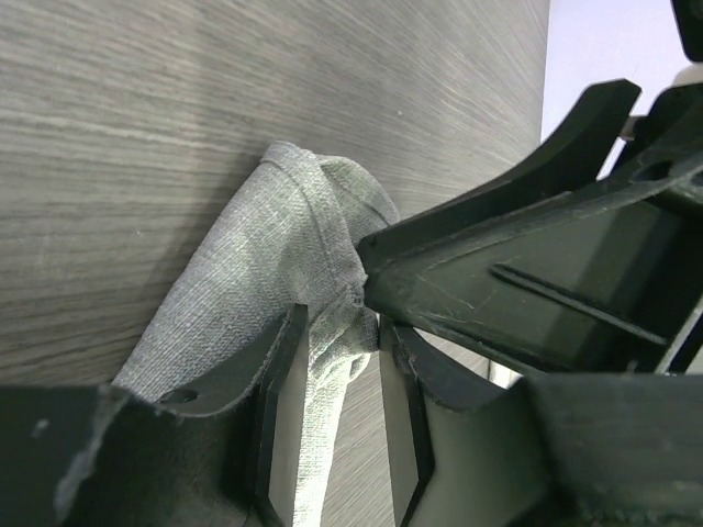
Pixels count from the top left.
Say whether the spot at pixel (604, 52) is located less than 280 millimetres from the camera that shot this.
nope

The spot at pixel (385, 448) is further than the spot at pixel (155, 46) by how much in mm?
138 millimetres

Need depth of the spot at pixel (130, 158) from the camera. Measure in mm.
113 millimetres

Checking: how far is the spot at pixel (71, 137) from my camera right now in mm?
101 millimetres

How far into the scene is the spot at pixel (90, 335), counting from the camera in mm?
108 millimetres

